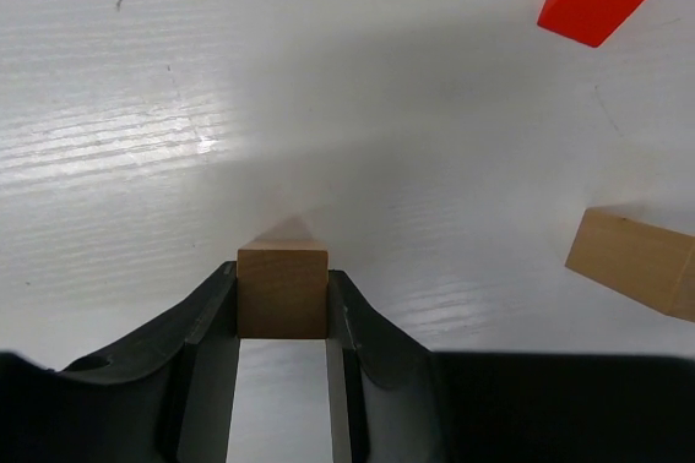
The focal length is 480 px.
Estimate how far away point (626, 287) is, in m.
0.157
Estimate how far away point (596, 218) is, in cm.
18.0
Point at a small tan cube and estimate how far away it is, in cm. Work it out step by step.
Pixel: (641, 261)
Opposite edges: (628, 297), (649, 225)
Span in pixels = √((649 − 628)² + (297 − 225)²) = 75 px
Real span ≈ 2.5 cm
Distance = focal length × real span / span in pixels = 480 × 2.5 / 75 = 16.0 cm
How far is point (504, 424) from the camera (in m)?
0.031
